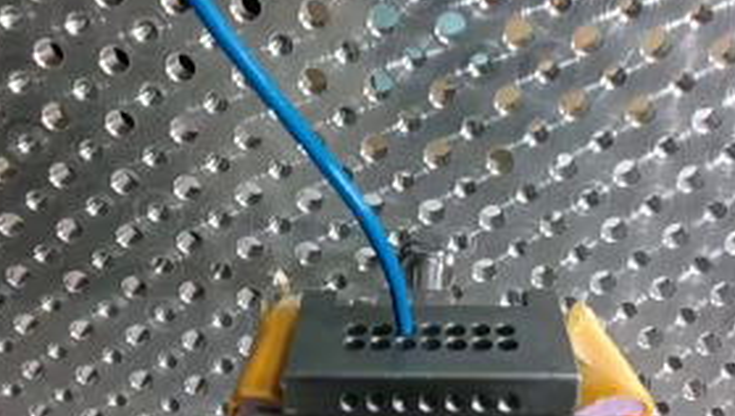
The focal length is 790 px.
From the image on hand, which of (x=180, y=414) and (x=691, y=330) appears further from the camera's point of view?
(x=180, y=414)

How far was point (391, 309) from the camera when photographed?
122mm

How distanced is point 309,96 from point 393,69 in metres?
0.027

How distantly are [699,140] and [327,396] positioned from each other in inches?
6.81

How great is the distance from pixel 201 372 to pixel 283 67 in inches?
4.77

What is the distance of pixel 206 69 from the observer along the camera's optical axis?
0.804 ft

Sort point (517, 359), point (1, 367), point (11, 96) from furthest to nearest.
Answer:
point (1, 367), point (11, 96), point (517, 359)

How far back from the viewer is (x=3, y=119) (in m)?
0.260

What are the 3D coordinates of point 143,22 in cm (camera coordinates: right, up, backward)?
(-6.6, 5.5, -24.1)

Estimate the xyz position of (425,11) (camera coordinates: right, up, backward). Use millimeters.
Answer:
(17, 57, -231)

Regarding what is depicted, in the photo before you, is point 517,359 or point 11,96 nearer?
point 517,359

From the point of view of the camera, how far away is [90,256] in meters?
0.278

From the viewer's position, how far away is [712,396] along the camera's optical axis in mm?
279

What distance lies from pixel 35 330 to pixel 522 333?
0.754 feet

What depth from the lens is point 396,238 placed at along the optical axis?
265 millimetres

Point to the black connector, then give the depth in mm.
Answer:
(430, 385), 109 mm

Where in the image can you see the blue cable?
(301, 135)

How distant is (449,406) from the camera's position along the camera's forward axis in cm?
11.1

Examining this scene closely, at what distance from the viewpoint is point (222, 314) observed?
286 mm
